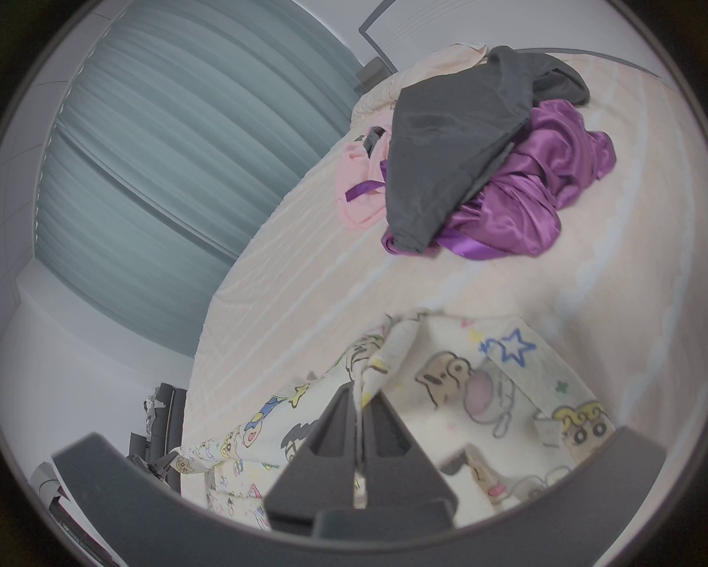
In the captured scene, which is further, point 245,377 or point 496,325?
point 245,377

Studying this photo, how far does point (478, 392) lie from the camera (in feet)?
0.326

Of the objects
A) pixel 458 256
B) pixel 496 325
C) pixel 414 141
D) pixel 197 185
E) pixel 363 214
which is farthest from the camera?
pixel 197 185

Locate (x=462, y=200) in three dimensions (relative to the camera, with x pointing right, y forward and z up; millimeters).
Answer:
(95, 144, 72)

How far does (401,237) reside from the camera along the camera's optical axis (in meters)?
0.171

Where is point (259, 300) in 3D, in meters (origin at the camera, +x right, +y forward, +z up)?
(-0.229, 0.439, -0.041)

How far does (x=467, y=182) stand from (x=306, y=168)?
1.368m

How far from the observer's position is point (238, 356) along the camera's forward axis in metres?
0.377

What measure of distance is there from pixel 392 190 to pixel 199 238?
160.8cm

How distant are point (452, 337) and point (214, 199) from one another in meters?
1.575

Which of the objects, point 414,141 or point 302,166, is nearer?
point 414,141

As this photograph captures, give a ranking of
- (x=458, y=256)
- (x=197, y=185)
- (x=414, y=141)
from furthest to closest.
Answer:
(x=197, y=185), (x=414, y=141), (x=458, y=256)

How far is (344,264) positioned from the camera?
0.271m

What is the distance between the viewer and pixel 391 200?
0.182 meters

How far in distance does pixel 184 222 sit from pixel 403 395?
1706 mm

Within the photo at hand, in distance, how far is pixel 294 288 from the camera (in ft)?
1.115

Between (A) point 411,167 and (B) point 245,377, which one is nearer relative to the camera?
(A) point 411,167

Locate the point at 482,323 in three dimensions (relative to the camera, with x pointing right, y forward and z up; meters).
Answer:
(0.091, 0.118, -0.028)

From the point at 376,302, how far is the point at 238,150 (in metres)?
1.436

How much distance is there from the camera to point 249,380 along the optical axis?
0.296 meters

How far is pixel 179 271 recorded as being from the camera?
124.6cm

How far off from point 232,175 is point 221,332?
1.091 metres

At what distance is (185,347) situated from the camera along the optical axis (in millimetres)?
1657
